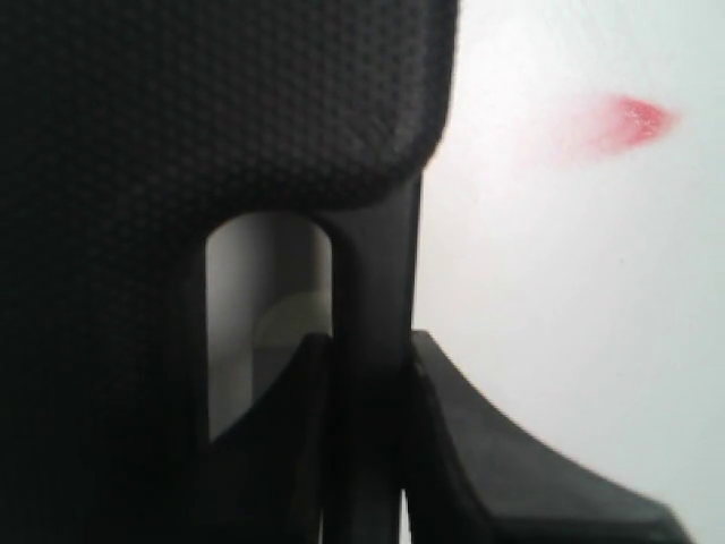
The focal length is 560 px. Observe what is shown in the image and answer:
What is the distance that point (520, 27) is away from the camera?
0.129 m

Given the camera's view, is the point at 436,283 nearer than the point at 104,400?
No

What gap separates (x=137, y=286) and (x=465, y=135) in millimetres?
86

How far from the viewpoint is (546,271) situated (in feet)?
0.484

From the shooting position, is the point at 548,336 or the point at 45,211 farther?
the point at 548,336

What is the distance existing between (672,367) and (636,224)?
4.7cm

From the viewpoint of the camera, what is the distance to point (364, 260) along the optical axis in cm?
9.3

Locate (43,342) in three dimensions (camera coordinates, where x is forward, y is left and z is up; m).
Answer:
(0.076, 0.043, -0.013)

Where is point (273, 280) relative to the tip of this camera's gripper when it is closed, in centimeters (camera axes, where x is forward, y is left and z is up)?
(1.8, 2.3, 2.4)

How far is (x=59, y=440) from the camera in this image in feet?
0.264

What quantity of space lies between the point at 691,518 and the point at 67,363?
0.195 m

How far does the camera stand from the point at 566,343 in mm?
155

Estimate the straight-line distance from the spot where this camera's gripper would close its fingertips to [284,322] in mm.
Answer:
32

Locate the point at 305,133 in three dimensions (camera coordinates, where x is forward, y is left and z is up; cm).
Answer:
(7.3, 0.7, 1.5)

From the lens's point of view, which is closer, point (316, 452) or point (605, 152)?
point (316, 452)

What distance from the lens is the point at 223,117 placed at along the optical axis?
71mm

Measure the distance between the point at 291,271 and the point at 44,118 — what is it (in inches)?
2.97

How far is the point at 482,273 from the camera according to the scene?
0.144 m

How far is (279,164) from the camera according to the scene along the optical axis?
0.074 meters

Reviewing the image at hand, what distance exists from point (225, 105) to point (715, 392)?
17.0 cm

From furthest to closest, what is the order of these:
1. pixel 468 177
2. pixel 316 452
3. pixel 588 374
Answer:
1. pixel 588 374
2. pixel 468 177
3. pixel 316 452

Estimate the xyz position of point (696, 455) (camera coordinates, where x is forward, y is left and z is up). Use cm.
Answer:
(17.5, -10.4, -6.5)

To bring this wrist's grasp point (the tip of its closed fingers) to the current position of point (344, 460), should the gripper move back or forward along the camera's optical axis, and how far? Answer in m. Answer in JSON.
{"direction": "back", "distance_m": 0.051}

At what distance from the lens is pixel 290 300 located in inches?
5.47

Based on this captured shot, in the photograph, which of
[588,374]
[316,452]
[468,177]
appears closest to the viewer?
[316,452]

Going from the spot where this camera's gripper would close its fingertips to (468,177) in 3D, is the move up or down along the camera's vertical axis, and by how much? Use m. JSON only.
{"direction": "up", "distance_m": 0.049}
